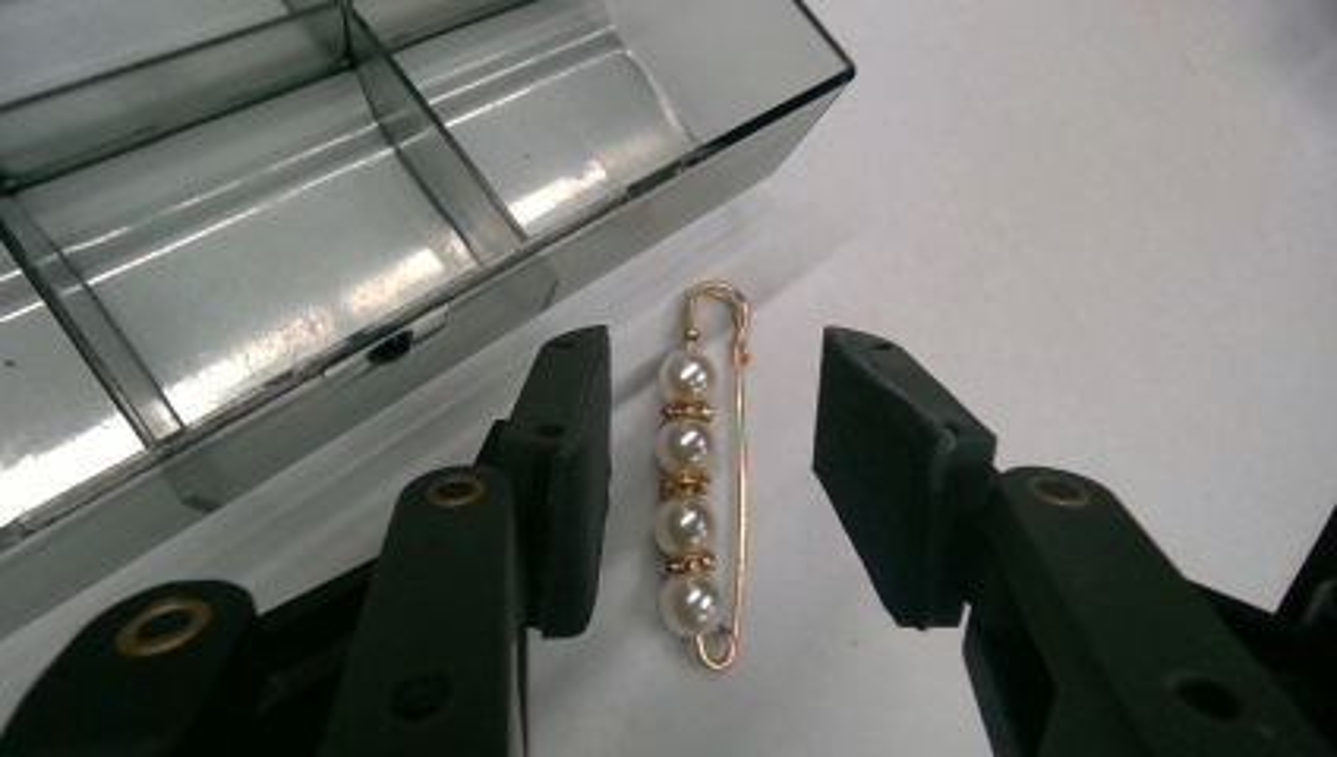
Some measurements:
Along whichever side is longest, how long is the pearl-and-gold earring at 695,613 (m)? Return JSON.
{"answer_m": 0.074}
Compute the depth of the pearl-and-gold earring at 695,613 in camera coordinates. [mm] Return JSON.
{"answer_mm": 122}
